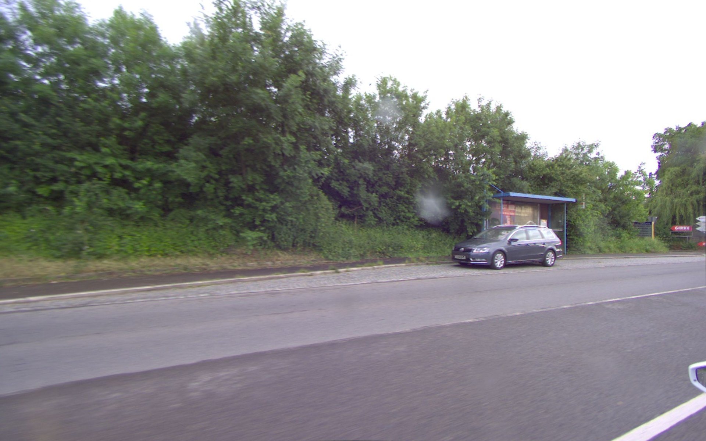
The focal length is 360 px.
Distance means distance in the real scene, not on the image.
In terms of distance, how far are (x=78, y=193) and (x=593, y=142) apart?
95.1ft

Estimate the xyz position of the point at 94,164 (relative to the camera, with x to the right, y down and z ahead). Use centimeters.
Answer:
(-725, -158, 1005)

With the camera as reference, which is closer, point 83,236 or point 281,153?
point 83,236

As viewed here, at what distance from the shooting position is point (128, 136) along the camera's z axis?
1198 cm

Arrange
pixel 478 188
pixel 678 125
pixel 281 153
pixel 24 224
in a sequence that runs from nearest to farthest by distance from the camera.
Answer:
pixel 24 224 → pixel 281 153 → pixel 478 188 → pixel 678 125

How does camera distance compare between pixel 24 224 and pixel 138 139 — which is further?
pixel 138 139

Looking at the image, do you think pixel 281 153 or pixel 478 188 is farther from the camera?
pixel 478 188

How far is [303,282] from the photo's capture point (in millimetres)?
8338

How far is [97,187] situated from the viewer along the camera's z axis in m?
10.1

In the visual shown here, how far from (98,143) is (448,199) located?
13920 millimetres

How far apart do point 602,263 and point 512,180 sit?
7.11 m

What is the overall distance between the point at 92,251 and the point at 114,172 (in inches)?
97.2

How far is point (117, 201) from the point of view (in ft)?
34.4

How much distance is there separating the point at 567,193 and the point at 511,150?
3.50 metres

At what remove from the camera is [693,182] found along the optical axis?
119ft

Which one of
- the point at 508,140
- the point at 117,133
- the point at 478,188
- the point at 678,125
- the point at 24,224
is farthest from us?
the point at 678,125

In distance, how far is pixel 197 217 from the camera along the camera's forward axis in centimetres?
1195

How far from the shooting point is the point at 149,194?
10872 mm

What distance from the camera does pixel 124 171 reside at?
34.7ft

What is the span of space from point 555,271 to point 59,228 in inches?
542

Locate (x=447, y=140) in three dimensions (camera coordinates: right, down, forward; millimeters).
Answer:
(4081, -3533, 16132)

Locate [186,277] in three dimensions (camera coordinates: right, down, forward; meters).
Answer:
(-3.82, 1.18, 8.20)

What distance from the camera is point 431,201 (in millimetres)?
17724
